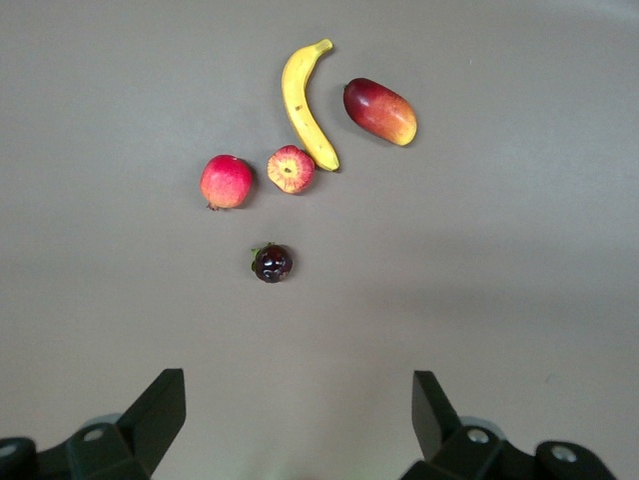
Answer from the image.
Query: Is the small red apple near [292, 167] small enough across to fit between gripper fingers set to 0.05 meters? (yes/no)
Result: no
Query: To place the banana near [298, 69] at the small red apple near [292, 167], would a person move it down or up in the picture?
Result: down
